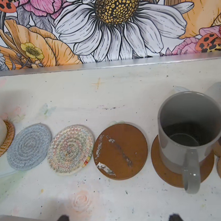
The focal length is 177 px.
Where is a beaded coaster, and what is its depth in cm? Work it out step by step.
Location: (70, 150)
Edge pixels: (67, 173), (73, 125)
Apparent size = √((73 − 67)² + (173 − 125)²) = 48 px
True size ≈ 10.3 cm
Depth = focal length × true size / apparent size = 177 × 10.3 / 48 = 38.0 cm
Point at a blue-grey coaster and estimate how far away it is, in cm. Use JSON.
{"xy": [29, 146], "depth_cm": 40.7}
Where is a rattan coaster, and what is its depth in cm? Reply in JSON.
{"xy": [1, 150], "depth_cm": 42.1}
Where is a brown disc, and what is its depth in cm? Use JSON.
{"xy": [120, 151], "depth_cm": 34.9}
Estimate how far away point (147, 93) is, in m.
0.417
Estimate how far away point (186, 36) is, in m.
0.436
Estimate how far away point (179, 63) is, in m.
0.441
